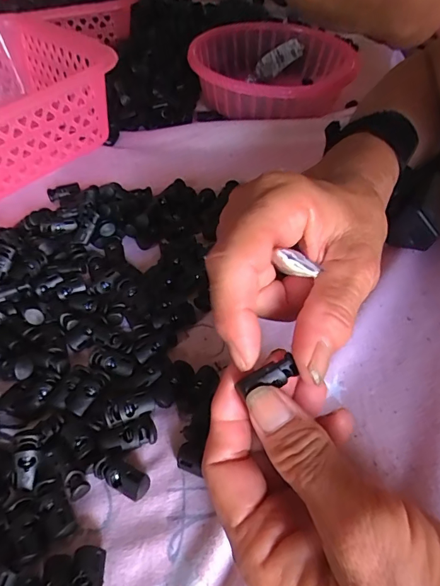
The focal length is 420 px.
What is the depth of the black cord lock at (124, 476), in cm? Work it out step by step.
Opposite edges: (97, 461), (147, 492)
Physical span ≈ 2.9 cm
Apparent span = √((147 - 97)² + (492 - 461)²) = 59 px
Distance = focal length × physical span / apparent span = 420 × 2.9 / 59 = 20.6 cm
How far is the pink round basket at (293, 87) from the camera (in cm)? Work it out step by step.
Opposite edges: (188, 63), (358, 63)
Physical span ≈ 18.1 cm
Apparent span = 358 - 188 = 170 px
Distance = focal length × physical span / apparent span = 420 × 18.1 / 170 = 44.7 cm
